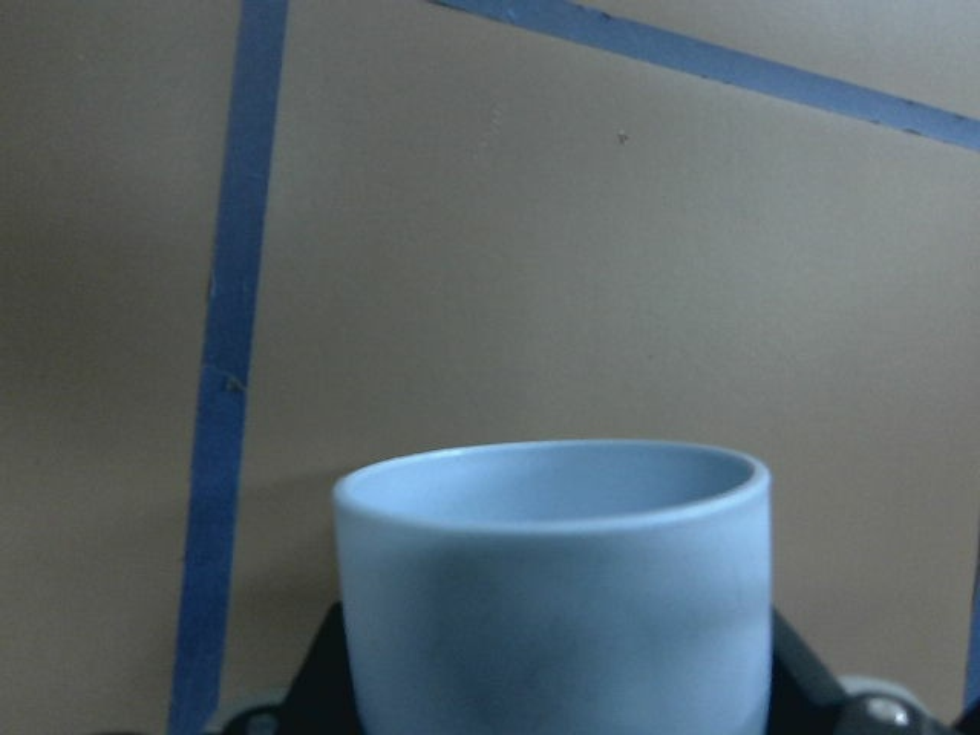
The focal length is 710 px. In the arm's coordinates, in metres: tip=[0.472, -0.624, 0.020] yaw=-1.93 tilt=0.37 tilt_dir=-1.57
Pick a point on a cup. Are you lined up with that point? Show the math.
Cup: at (539, 588)
Going straight down, the gripper lands at: (546, 625)
Gap right in the picture ≈ -0.021 m
Gap up in the picture ≈ 0.023 m
Picture right, in the arm's axes = (cos(yaw), sin(yaw)) = (cos(-1.93), sin(-1.93)) = (-0.352, -0.936)
Picture up, in the arm's axes = (-sin(yaw), cos(yaw)) = (0.936, -0.352)
Move = gap right * picture right + gap up * picture up = -0.021 * (-0.352, -0.936) + 0.023 * (0.936, -0.352) = (0.029, 0.012) m
New position = tip + move = (0.472, -0.624) + (0.029, 0.012) = (0.501, -0.612) m
Length of the move = sqrt(0.029^2 + 0.012^2) = 0.031 m
Lined up (within 0.02 m)? 0.031 >= 0.02, so no
